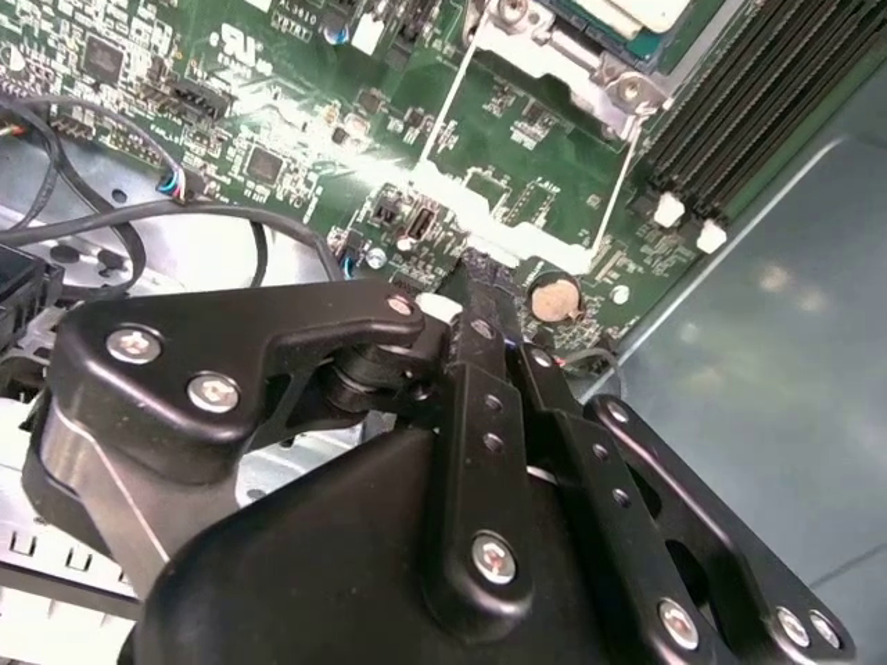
1. Need depth of the green motherboard at x=282, y=118 from the camera. Report lengths in inches. Digits only.
7.4
2. How wide does the chip at x=103, y=58 measure in inches? Digits only.
0.5
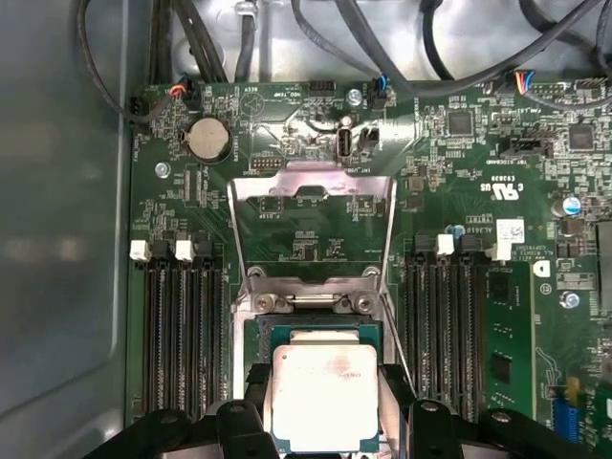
3. Need depth of the chip at x=580, y=133 from the camera. Report lengths in inches. Digits only.
7.2
